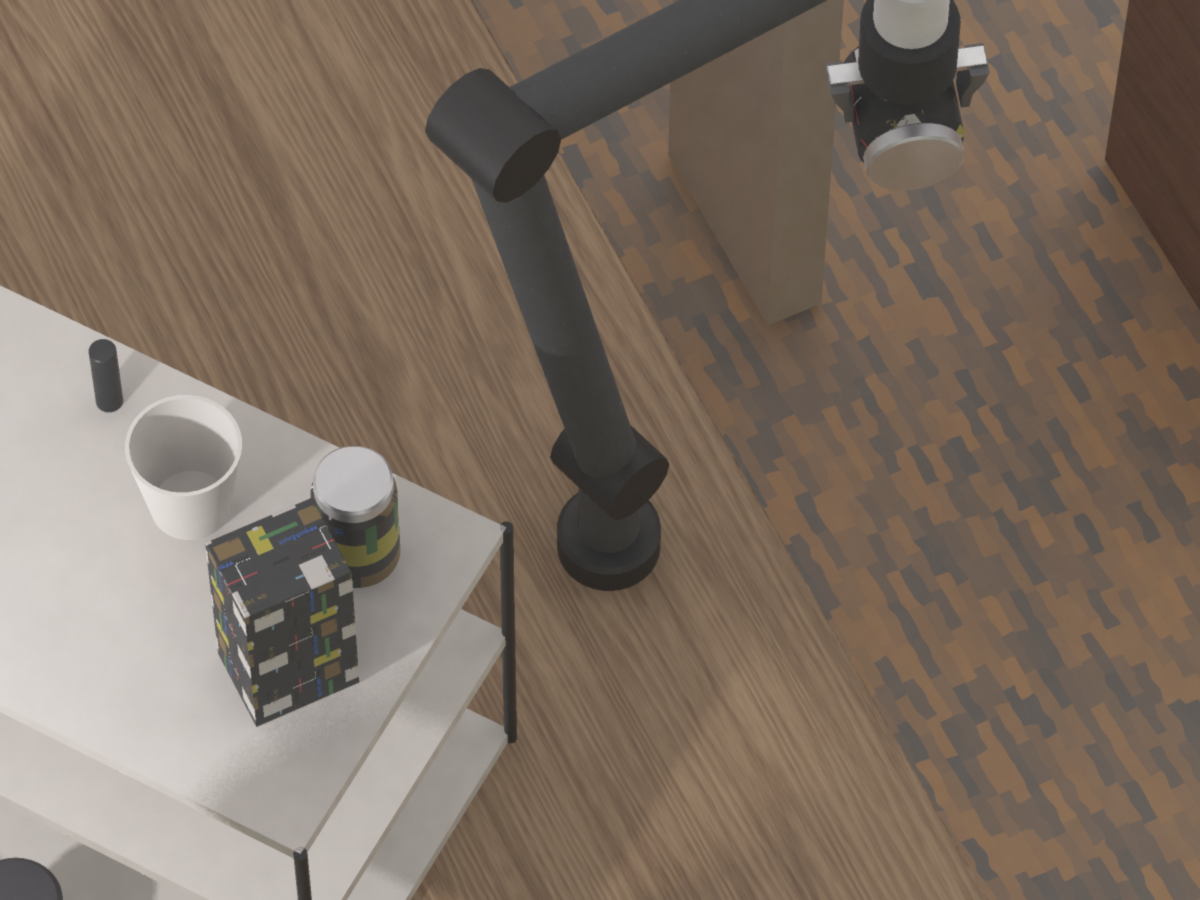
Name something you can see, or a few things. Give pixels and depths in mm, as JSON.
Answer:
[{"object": "cylinder", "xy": [105, 375], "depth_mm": 4068}, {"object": "box", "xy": [283, 611], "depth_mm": 3861}]

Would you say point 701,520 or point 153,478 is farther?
point 701,520

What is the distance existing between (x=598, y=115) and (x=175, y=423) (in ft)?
1.407

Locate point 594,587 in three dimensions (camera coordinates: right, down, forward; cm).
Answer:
(-0.4, 10.9, 442.0)

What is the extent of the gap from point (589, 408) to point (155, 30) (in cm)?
71.4

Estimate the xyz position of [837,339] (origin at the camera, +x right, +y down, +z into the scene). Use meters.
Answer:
(0.236, -0.110, 5.555)

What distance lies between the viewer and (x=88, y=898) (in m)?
4.275

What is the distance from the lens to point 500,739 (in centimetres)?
434.5

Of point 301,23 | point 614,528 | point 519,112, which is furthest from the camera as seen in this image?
point 301,23

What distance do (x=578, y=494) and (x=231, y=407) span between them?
409 mm

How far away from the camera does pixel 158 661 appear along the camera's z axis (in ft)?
13.164

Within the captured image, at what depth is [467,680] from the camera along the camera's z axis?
4.188 meters

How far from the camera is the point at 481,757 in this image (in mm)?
4337

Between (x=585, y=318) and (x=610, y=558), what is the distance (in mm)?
396

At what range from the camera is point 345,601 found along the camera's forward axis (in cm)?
389.2

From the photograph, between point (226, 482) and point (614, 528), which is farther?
point (614, 528)

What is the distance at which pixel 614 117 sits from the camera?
568.5cm

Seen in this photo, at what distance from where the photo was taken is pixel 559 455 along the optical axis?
4315 millimetres
